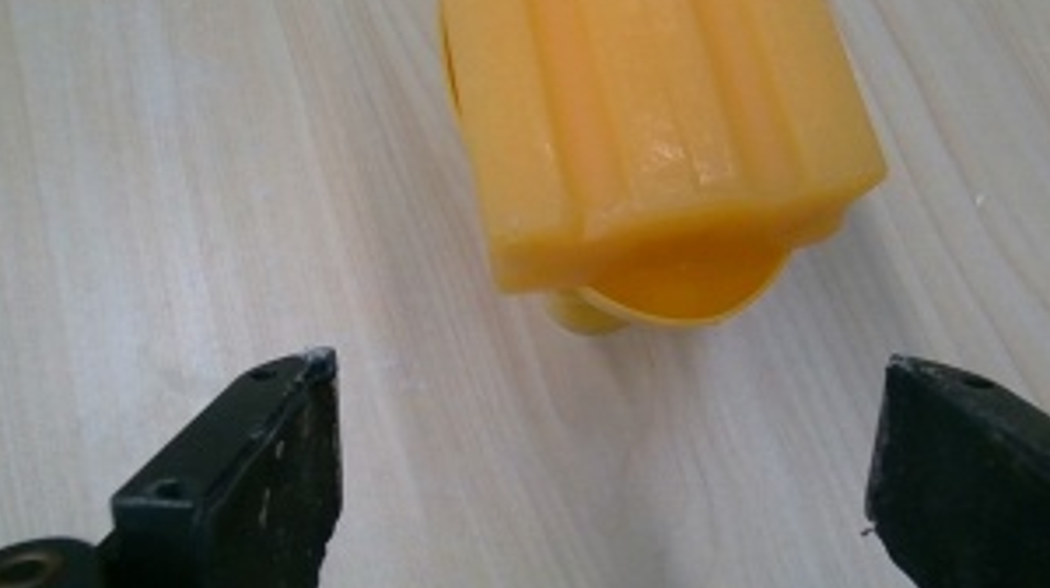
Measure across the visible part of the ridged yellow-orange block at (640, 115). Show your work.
Real size ≈ 7.1 cm
Edge pixels: (462, 131), (860, 97)
Size in pixels = √((860 − 462)² + (131 − 97)²) = 399 px
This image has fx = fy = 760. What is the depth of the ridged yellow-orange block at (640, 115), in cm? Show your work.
Distance from the camera = focal length × real size / size in pixels = 760 × 7.1 / 399 = 13.5 cm
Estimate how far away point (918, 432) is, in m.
0.09
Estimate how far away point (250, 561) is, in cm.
7.2
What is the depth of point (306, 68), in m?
0.24
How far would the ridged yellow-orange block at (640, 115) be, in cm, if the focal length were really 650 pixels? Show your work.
Distance from the camera = focal length × real size / size in pixels = 650 × 7.1 / 399 = 11.6 cm
